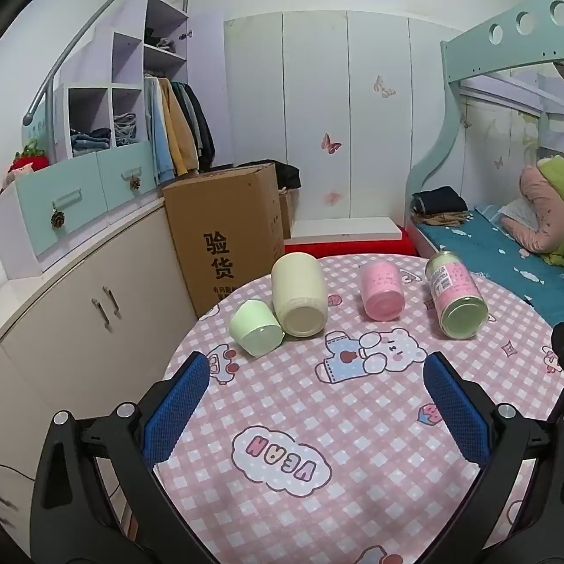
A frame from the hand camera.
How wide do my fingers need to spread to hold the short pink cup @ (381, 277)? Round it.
6 centimetres
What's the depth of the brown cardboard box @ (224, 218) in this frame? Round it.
101 centimetres
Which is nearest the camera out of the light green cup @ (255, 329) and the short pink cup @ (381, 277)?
the light green cup
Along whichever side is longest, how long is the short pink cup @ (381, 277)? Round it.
9 centimetres
